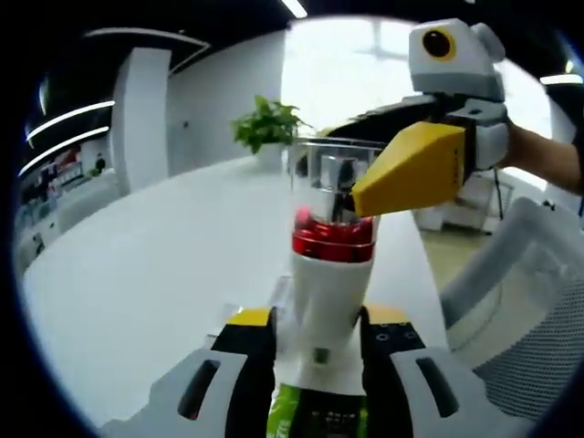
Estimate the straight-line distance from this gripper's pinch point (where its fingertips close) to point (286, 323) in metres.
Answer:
0.044

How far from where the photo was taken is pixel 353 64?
1574 millimetres

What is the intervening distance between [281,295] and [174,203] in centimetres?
51.6

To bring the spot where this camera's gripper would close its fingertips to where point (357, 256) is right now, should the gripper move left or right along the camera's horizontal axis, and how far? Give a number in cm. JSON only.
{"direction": "right", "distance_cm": 2.2}

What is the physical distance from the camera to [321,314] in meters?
0.090

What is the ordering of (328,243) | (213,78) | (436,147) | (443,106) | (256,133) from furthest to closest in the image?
(213,78) → (256,133) → (443,106) → (328,243) → (436,147)

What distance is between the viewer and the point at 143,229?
0.332 m

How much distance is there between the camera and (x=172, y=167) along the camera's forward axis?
2498 mm

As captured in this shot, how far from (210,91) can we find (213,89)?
65mm

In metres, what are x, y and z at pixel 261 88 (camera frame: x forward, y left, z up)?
(1.870, 0.589, 1.642)

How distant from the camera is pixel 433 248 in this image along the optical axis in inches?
61.64

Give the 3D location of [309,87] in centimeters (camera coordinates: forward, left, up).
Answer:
(179.4, 0.4, 155.8)

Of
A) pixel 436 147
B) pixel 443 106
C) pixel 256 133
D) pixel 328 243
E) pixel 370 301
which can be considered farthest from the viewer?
pixel 256 133

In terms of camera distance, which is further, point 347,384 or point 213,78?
point 213,78

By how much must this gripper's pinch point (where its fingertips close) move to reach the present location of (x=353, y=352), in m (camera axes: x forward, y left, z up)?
(0.019, -0.041, -0.064)

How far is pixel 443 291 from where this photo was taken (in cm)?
20.0

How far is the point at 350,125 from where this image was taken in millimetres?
99

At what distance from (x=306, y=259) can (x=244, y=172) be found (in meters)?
0.862

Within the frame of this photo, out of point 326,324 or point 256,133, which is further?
point 256,133

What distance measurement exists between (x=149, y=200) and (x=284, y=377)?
2.400 feet

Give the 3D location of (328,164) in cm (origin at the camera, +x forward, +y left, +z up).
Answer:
(7.0, -0.7, 2.3)

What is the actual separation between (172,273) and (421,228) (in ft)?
6.917

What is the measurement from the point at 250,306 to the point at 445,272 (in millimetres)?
1611

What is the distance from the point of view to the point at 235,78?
1832 millimetres

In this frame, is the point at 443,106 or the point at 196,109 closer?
the point at 443,106

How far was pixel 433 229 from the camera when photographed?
1.781 meters

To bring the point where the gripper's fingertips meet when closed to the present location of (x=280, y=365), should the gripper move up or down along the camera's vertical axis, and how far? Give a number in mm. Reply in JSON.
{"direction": "down", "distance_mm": 68}
